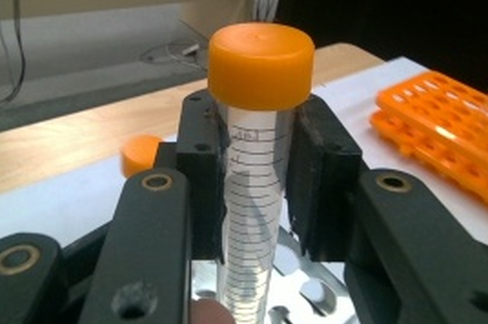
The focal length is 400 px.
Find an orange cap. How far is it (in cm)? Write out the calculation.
Position in the image: (261, 53)
Edge pixels: (210, 67), (312, 67)
Apparent size = 312 - 210 = 102 px
Real size ~ 2.3 cm
Distance = focal length * real size / apparent size = 400 * 2.3 / 102 = 9.0 cm
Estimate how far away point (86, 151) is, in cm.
37.8
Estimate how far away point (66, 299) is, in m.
0.06
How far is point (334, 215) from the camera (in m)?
0.08
